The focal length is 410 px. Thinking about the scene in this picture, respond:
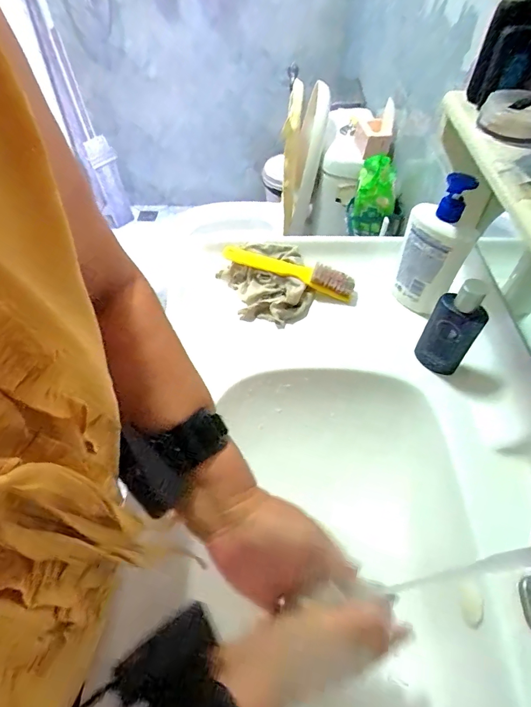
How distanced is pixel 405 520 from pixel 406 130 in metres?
0.963

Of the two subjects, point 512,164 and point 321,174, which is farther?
point 321,174

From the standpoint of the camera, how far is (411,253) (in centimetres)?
55.9

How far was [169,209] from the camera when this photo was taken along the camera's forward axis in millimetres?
2342

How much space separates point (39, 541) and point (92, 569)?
0.148 feet

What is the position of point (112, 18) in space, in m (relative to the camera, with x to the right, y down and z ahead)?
(-0.696, -1.523, 1.844)

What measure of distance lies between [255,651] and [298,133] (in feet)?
3.584

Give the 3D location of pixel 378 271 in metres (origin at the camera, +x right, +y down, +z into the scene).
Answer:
(0.186, -0.134, 0.669)

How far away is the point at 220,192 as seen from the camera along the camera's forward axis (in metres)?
2.167

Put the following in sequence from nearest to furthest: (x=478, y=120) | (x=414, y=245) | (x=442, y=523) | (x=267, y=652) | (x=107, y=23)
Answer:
1. (x=267, y=652)
2. (x=478, y=120)
3. (x=442, y=523)
4. (x=414, y=245)
5. (x=107, y=23)

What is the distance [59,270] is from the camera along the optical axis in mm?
221

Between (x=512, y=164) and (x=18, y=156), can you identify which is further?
(x=512, y=164)

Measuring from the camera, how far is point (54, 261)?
0.707ft

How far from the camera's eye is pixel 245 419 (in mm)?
564

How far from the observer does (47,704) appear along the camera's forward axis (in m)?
0.193

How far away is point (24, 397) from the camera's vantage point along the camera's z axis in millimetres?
181

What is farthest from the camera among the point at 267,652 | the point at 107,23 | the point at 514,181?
the point at 107,23

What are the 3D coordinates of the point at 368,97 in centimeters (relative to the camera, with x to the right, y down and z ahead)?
(36.0, -89.8, 142.4)

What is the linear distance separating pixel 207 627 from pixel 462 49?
3.038ft

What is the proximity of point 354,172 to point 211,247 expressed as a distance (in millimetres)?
580

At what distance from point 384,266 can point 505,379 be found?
259 millimetres

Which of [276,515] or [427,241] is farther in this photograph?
[427,241]

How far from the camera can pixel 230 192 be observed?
6.989 feet
